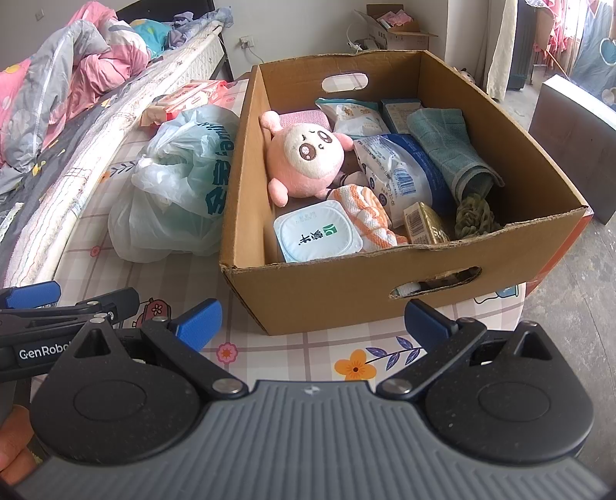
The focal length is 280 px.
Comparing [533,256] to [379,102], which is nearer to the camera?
[533,256]

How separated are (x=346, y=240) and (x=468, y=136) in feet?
0.746

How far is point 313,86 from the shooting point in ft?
1.393

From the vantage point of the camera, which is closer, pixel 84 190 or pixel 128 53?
pixel 84 190

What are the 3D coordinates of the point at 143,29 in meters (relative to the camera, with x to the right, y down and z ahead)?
(-0.866, -1.056, 1.001)

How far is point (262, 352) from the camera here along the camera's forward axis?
9.28 inches

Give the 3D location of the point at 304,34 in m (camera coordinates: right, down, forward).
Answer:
(-0.054, -1.351, 1.602)

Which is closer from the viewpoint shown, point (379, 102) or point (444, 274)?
point (444, 274)

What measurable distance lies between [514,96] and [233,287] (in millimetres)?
2120

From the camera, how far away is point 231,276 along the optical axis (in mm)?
159

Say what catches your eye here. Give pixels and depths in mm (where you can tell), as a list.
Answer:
- white tub (317, 237): 231 mm
- pink plush toy (303, 157): 296 mm
- orange-white cloth (366, 215): 252 mm
- rolled teal towel (450, 150): 279 mm
- dark cabinet (573, 127)
- cardboard box (346, 284): 177 mm

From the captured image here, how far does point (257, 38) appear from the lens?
1.597m

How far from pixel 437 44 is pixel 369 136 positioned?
58.57 inches

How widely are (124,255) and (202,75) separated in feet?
4.045

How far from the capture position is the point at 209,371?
6.1 cm

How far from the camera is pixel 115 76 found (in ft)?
2.671

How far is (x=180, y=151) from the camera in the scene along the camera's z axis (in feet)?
0.892

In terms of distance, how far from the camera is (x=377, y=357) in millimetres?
224
